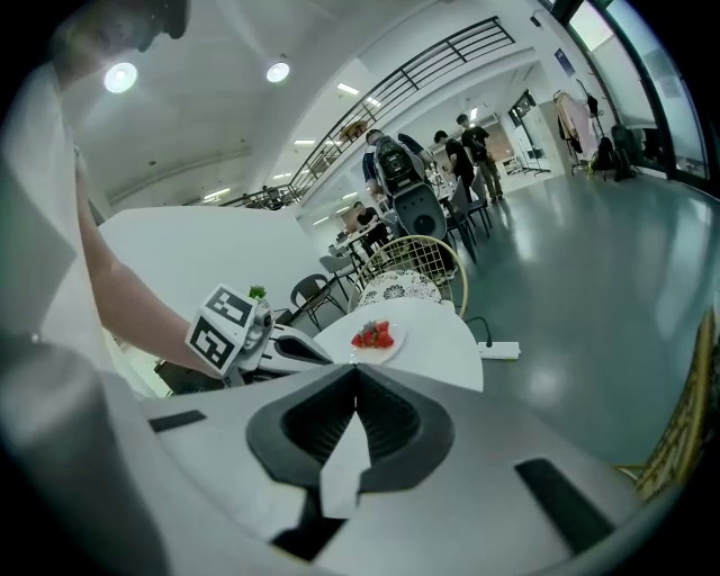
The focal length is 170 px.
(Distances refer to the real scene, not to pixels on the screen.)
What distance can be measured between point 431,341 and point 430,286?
42.6 centimetres

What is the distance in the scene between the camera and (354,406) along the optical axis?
3.77 inches

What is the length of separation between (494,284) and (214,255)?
3.655 metres

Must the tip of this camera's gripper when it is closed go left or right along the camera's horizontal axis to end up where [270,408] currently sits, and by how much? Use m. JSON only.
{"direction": "left", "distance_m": 0.024}

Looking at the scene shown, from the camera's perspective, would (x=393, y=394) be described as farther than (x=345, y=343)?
No

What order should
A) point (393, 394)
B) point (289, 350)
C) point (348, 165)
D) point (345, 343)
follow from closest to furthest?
1. point (393, 394)
2. point (289, 350)
3. point (345, 343)
4. point (348, 165)

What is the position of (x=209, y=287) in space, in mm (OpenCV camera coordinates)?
(-2275, 55, 2105)

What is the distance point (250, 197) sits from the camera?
4431mm

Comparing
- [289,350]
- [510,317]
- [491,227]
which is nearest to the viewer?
[289,350]

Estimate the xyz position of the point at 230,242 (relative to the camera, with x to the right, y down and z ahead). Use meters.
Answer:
(-2.271, -0.730, 2.535)

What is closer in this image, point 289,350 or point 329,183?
point 289,350

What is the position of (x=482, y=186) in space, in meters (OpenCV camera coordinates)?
(1.340, -1.065, 1.464)

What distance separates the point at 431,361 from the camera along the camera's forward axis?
246 millimetres

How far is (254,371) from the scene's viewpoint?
0.593 ft

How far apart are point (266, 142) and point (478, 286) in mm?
6289

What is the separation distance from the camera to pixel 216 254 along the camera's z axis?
7.578 ft

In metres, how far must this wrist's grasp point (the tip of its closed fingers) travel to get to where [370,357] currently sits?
0.236

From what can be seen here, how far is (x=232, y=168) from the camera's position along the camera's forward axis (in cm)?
402.6

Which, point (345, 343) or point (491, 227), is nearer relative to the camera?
point (345, 343)

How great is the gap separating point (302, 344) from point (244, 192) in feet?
21.816

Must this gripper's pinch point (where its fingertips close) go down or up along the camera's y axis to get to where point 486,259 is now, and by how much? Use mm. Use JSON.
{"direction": "up", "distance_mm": 295}

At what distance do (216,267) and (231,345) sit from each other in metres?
3.032

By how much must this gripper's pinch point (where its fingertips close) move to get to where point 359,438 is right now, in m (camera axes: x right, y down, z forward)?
(0.008, 0.161, 0.082)

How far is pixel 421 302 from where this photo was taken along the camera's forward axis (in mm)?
399

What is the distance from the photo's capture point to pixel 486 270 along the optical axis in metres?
1.311

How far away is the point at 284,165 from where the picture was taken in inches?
183.83

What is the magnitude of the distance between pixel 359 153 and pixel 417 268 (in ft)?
14.223
